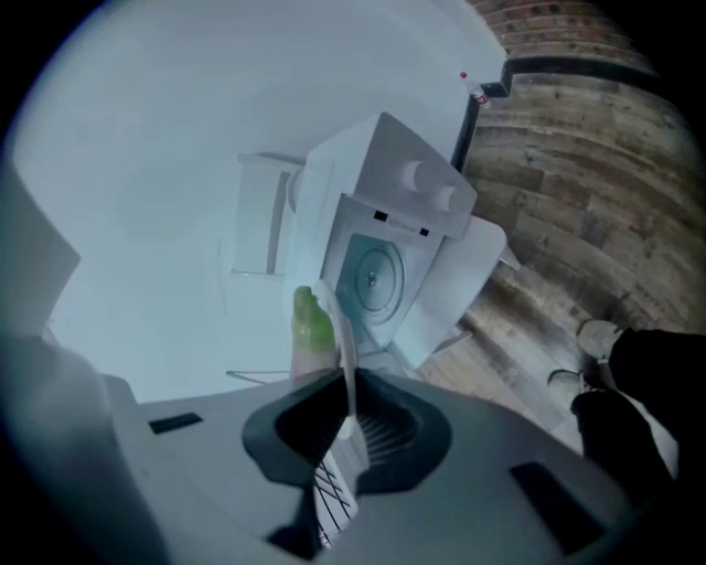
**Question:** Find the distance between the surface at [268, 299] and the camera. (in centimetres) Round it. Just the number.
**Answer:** 55

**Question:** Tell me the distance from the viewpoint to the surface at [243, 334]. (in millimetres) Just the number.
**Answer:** 581

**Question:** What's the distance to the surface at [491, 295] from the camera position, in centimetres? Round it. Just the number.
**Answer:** 55

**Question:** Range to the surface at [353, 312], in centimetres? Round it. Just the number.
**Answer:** 49

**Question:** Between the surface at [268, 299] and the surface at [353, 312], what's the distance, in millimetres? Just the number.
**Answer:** 310

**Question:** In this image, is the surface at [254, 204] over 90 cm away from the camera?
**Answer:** no

